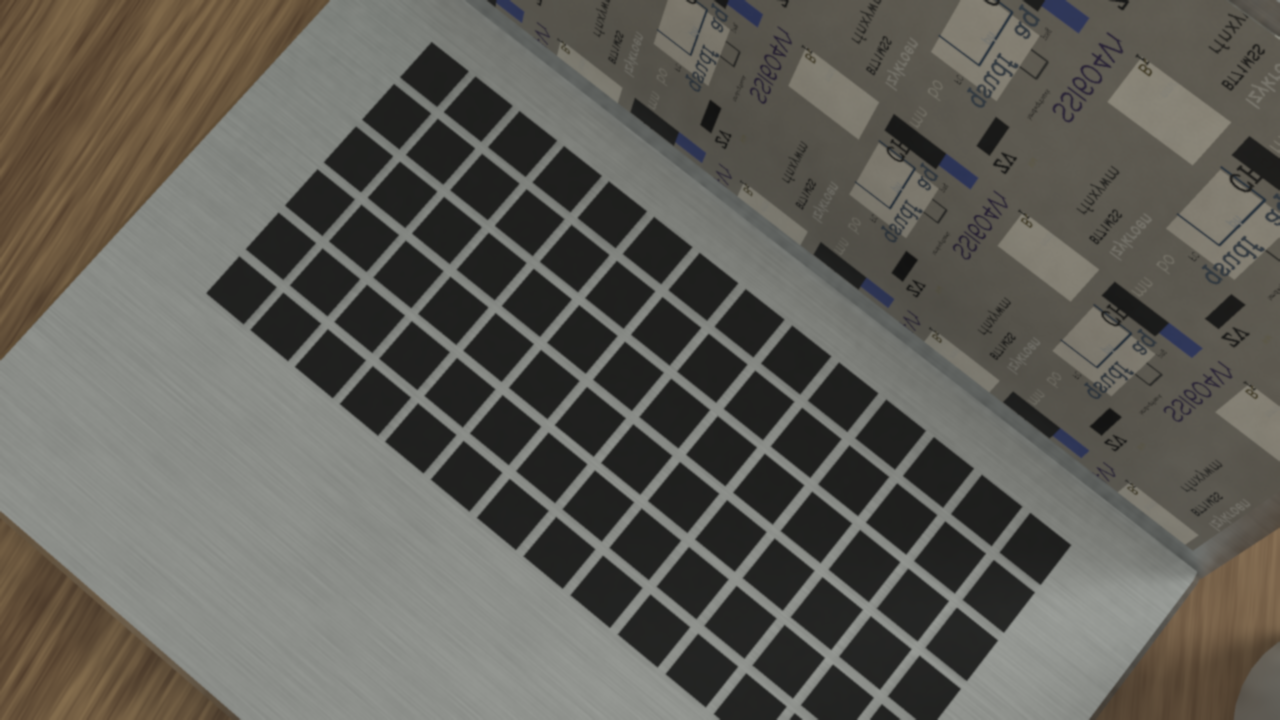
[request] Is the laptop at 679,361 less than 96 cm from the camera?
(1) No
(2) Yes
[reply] (2) Yes
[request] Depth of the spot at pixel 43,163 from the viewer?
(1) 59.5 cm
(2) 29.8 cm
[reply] (1) 59.5 cm
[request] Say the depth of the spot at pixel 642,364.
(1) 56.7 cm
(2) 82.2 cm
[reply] (1) 56.7 cm
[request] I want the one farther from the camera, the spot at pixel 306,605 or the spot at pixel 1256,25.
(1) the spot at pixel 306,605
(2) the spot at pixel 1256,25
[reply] (1) the spot at pixel 306,605
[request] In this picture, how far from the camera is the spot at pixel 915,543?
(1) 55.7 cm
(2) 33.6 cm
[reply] (1) 55.7 cm
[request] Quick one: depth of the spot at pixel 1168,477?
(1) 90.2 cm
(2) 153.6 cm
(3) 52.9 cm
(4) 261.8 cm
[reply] (3) 52.9 cm
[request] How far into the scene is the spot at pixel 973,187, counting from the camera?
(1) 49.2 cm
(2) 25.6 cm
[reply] (1) 49.2 cm
